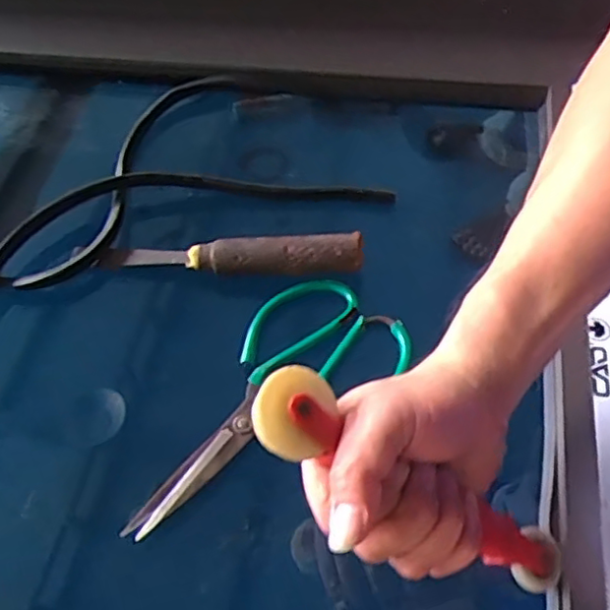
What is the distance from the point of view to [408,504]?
0.309 m

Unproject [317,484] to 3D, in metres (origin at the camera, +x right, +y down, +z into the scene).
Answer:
(0.006, 0.088, 0.316)

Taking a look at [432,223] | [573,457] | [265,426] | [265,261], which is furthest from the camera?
[432,223]

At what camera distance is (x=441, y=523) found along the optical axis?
31.5 centimetres

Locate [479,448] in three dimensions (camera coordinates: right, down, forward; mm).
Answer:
(92, 76, 343)

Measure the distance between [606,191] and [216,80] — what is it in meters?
0.412

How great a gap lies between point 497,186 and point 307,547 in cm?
137.9

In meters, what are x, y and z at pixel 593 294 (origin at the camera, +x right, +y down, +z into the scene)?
(0.153, -0.005, 0.344)

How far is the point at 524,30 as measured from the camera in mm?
639

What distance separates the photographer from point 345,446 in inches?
11.70

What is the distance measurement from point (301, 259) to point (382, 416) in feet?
0.680

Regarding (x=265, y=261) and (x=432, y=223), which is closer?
(x=265, y=261)

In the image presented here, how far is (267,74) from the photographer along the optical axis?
0.620m

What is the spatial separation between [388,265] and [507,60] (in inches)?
43.24

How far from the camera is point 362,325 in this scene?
18.35 inches

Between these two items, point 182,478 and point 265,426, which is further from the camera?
point 182,478

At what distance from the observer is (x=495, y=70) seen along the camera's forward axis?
721 millimetres

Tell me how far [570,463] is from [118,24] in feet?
2.036

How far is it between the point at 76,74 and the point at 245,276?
13.69 inches

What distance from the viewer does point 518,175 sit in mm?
1570

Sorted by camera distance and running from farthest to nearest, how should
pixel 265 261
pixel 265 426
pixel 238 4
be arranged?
pixel 238 4, pixel 265 261, pixel 265 426

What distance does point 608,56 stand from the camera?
0.352 meters

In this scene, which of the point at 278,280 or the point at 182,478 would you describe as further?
the point at 278,280
